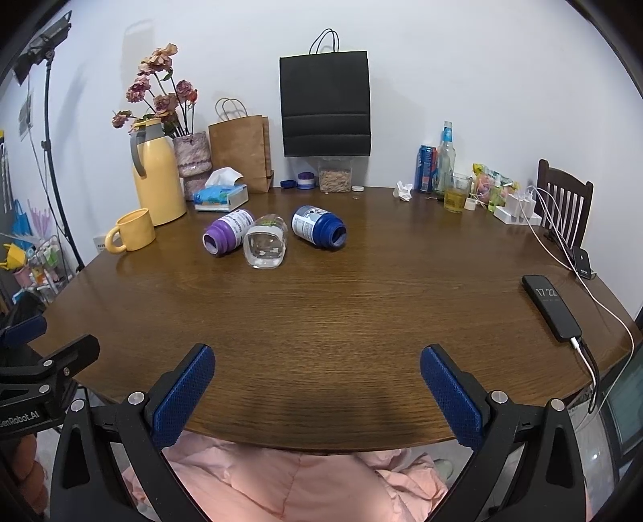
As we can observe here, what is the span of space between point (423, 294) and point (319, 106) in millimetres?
559

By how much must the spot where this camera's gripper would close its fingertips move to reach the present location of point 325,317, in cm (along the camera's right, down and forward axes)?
(0.7, 1.9, 16.9)

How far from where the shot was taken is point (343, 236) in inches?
16.58

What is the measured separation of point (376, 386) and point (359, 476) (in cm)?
9.2

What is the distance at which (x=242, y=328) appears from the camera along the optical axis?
11.17 inches

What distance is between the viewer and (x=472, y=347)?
24.2 cm

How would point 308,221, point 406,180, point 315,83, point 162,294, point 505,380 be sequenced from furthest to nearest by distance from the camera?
1. point 406,180
2. point 315,83
3. point 308,221
4. point 162,294
5. point 505,380

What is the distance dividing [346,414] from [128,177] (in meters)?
1.208

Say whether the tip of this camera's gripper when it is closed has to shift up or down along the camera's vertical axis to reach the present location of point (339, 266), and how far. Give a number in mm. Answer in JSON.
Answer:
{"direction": "up", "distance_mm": 45}

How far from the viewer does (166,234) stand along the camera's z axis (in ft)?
1.746

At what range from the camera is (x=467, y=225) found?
1.761ft

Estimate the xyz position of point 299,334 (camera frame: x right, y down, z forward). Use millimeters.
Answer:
(-21, 71, 276)

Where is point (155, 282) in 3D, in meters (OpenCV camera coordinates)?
(-0.284, 0.018, 0.365)

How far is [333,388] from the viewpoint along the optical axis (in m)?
0.218

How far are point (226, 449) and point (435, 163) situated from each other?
88.3cm

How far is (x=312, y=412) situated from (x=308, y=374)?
0.142ft

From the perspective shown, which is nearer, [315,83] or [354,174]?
[315,83]

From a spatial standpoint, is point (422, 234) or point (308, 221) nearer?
point (308, 221)

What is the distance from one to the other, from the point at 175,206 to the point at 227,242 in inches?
13.15

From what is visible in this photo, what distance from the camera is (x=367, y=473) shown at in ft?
0.493

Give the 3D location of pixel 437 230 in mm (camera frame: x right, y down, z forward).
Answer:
(267, -94, 505)

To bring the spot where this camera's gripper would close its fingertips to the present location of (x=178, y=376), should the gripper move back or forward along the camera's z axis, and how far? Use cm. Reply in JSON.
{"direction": "back", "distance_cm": 5.4}

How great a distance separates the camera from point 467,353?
236 millimetres

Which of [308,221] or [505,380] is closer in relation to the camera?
[505,380]

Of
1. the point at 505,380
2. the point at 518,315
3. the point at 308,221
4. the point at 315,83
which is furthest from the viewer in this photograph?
the point at 315,83

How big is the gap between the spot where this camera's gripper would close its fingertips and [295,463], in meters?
0.128

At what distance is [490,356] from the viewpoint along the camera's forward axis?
0.226m
